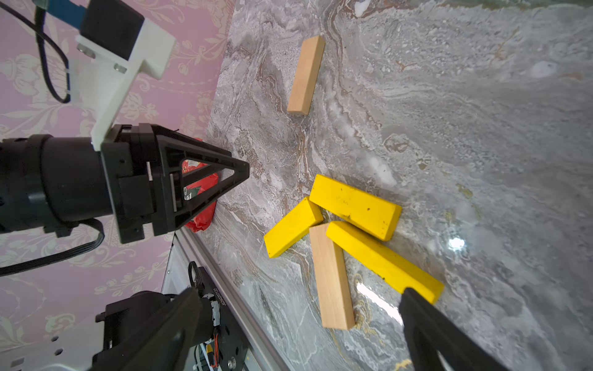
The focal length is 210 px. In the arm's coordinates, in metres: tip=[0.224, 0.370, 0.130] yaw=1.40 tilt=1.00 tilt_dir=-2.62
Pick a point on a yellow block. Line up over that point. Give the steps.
Yellow block: pixel (400, 273)
Spot straight below the gripper: (380, 276)
Offset right in the picture ≈ 0.016 m
Offset up in the picture ≈ 0.004 m
Picture right, in the arm's axes = (cos(yaw), sin(yaw)) = (cos(1.40), sin(1.40)) = (0.170, 0.985)
Picture up, in the arm's axes = (-sin(yaw), cos(yaw)) = (-0.985, 0.170)
Move = offset right × picture right + offset up × picture up = 0.016 × (0.170, 0.985) + 0.004 × (-0.985, 0.170) = (-0.001, 0.016) m
Goal = tip + move = (0.224, 0.370) + (-0.001, 0.016) = (0.223, 0.386) m
Distance to move = √((-0.001)² + 0.016²) = 0.016 m
Lined up to begin with (within 0.02 m)? 0.016 < 0.02, so yes
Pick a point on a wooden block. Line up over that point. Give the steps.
Wooden block: pixel (311, 49)
Spot straight below the gripper: (380, 276)
Offset right in the picture ≈ -0.067 m
Offset up in the picture ≈ 0.241 m
Picture right, in the arm's axes = (cos(yaw), sin(yaw)) = (cos(1.40), sin(1.40)) = (0.170, 0.985)
Picture up, in the arm's axes = (-sin(yaw), cos(yaw)) = (-0.985, 0.170)
Move = offset right × picture right + offset up × picture up = -0.067 × (0.170, 0.985) + 0.241 × (-0.985, 0.170) = (-0.249, -0.025) m
Goal = tip + move = (0.224, 0.370) + (-0.249, -0.025) = (-0.025, 0.345) m
Distance to move = √((-0.249)² + (-0.025)²) = 0.250 m
Lined up to begin with (within 0.02 m)? 0.250 ≥ 0.02, so no
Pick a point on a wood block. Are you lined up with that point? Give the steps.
Wood block: pixel (303, 217)
Spot straight below the gripper: (380, 276)
Offset right in the picture ≈ -0.088 m
Offset up in the picture ≈ 0.048 m
Picture right, in the arm's axes = (cos(yaw), sin(yaw)) = (cos(1.40), sin(1.40)) = (0.170, 0.985)
Picture up, in the arm's axes = (-sin(yaw), cos(yaw)) = (-0.985, 0.170)
Move = offset right × picture right + offset up × picture up = -0.088 × (0.170, 0.985) + 0.048 × (-0.985, 0.170) = (-0.062, -0.079) m
Goal = tip + move = (0.224, 0.370) + (-0.062, -0.079) = (0.162, 0.291) m
Distance to move = √((-0.062)² + (-0.079)²) = 0.100 m
Lined up (within 0.02 m)? 0.100 ≥ 0.02, so no
